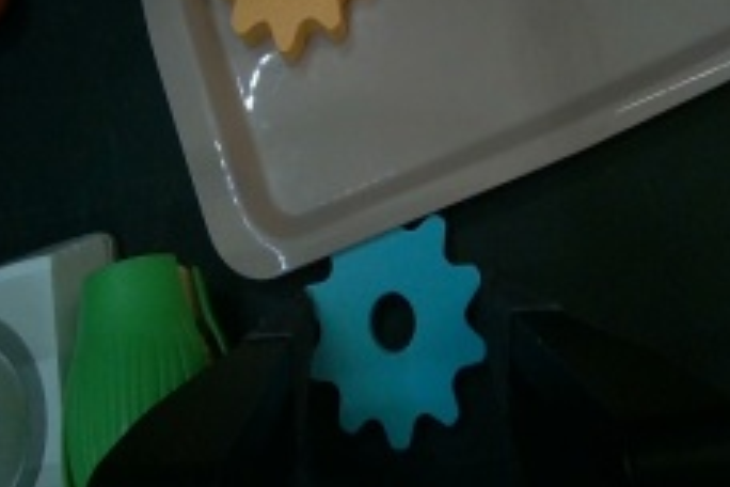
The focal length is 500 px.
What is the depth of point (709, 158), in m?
0.14
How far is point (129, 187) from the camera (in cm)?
15.6
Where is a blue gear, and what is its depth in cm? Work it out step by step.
Pixel: (392, 389)
Edges: (319, 377), (465, 304)
Span in the image = √((465 - 319)² + (377 - 304)²) = 163 px
True span ≈ 4.4 cm
Depth = focal length · true span / span in the image = 500 · 4.4 / 163 = 13.5 cm
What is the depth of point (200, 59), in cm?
14.7
